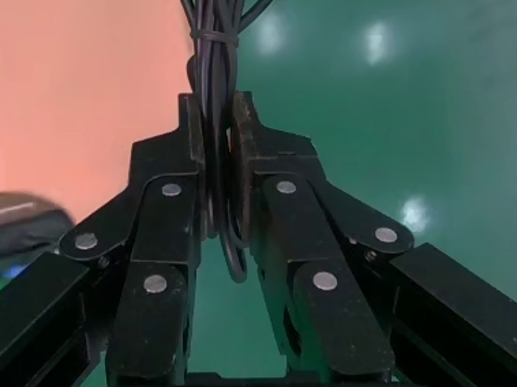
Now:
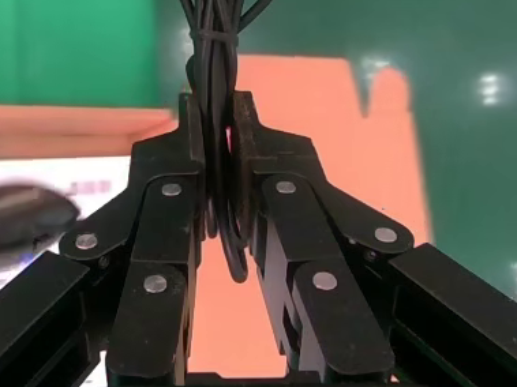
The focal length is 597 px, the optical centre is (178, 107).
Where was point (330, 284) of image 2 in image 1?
on the gripper
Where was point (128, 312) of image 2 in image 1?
on the gripper
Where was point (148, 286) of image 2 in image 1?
on the gripper
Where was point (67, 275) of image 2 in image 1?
on the gripper
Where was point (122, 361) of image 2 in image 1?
on the gripper
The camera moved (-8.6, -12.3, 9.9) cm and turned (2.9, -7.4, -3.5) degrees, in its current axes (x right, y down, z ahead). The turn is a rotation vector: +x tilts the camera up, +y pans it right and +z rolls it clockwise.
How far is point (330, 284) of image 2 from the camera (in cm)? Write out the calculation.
In image 1: it moves with the camera, so can't triangulate
Depth by eye ≈ 8.8 cm
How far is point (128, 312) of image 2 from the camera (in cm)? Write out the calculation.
In image 1: it moves with the camera, so can't triangulate
Depth by eye ≈ 8.4 cm
